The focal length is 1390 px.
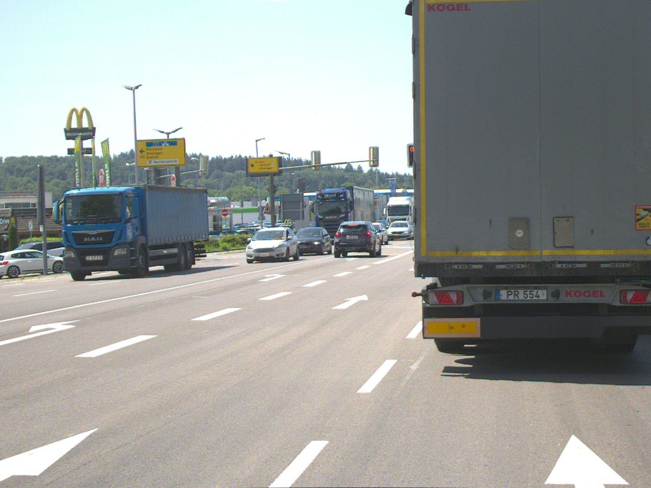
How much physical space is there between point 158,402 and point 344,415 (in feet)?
6.05

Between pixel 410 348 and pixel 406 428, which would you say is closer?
pixel 406 428

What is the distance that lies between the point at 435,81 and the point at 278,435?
4784 mm

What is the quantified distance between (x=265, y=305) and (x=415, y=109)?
43.7 feet

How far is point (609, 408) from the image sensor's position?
11.7m

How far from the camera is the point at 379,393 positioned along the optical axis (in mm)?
12821

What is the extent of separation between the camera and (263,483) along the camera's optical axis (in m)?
8.35

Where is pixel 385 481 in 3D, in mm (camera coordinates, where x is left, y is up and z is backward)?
(-355, -1410, -8315)

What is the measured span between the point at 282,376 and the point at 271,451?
4858mm

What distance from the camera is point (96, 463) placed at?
29.8 ft

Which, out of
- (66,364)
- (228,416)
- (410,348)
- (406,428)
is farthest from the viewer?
(410,348)

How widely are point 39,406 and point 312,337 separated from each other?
7341 mm

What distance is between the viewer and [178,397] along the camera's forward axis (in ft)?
41.5

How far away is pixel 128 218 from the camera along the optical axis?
4622 cm

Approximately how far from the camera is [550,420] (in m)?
10.9

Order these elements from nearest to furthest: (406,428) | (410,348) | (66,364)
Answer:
(406,428)
(66,364)
(410,348)

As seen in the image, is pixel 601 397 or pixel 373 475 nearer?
pixel 373 475

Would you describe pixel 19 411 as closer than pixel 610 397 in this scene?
Yes

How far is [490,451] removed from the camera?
9.36 m

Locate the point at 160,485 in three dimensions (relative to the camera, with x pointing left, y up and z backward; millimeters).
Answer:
(978, -1428, -8317)

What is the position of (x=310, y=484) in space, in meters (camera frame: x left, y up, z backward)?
(0.09, -1.43, -8.38)

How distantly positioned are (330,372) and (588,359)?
10.3ft

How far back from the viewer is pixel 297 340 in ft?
61.2
